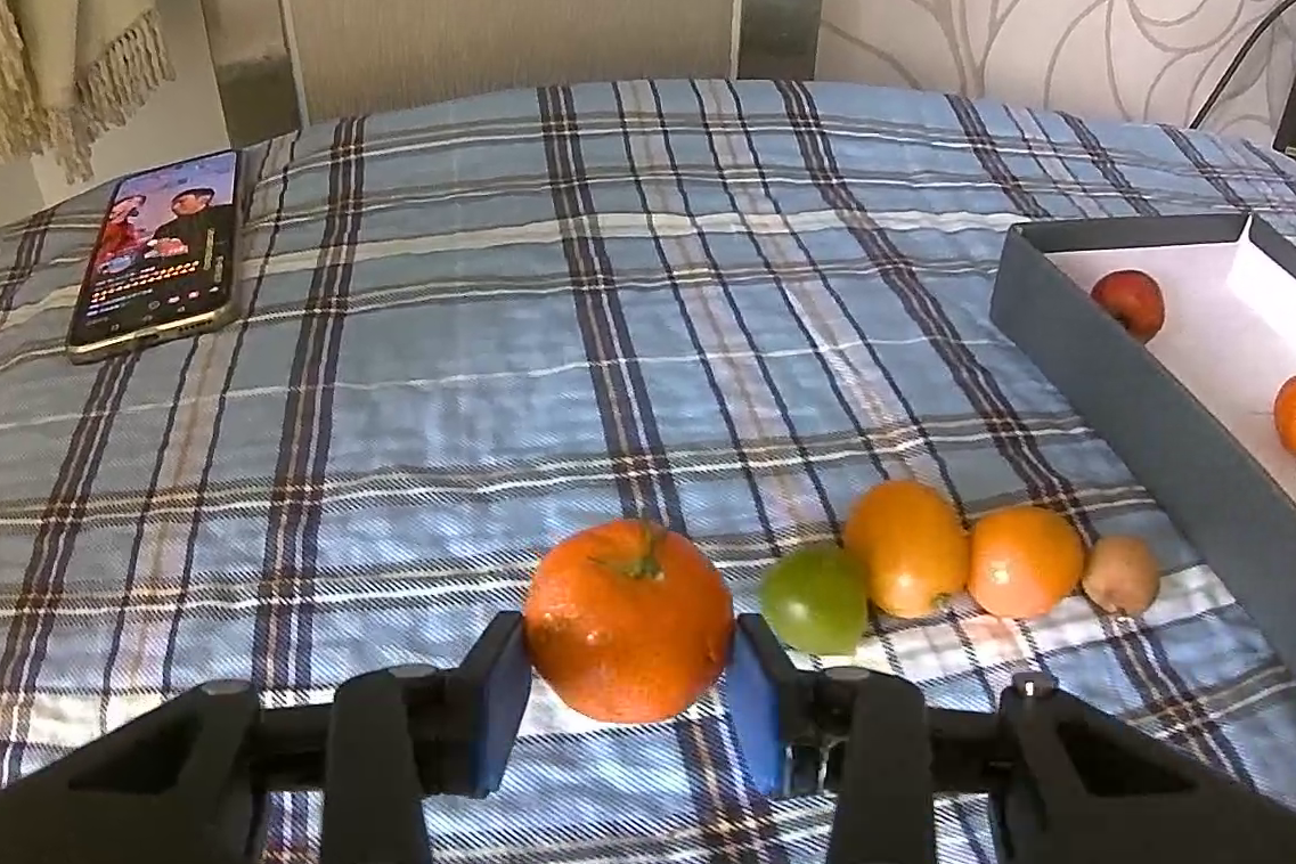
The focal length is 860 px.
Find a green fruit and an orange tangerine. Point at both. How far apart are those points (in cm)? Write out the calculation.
Green fruit: pixel (814, 597), depth ≈ 20.4 cm
Orange tangerine: pixel (629, 619), depth ≈ 13.9 cm
Gap across the image ≈ 4.6 cm
Depth gap = 20.4 − 13.9 = 6.5 cm
Distance = √(gap across the image² + depth gap²) = √(4.6² + 6.5²) = 8.0 cm
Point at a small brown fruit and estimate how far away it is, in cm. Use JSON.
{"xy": [1123, 576], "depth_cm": 20.8}
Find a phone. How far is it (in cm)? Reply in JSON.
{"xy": [160, 254], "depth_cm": 34.1}
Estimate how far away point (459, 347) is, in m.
0.30
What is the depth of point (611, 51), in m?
0.51
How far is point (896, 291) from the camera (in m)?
0.33
